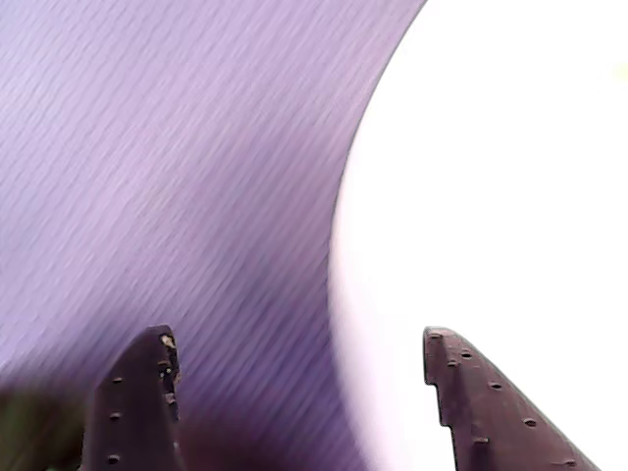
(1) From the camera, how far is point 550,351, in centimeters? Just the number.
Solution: 19.5
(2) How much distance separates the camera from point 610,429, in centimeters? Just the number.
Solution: 18.0
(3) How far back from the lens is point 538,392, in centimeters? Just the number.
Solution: 19.3
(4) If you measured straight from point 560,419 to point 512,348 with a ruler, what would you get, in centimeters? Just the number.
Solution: 3.7
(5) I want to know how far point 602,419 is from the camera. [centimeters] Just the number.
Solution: 18.3
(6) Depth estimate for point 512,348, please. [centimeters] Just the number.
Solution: 19.9
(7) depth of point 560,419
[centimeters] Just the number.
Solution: 18.8
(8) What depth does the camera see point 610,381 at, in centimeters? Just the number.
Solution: 18.6
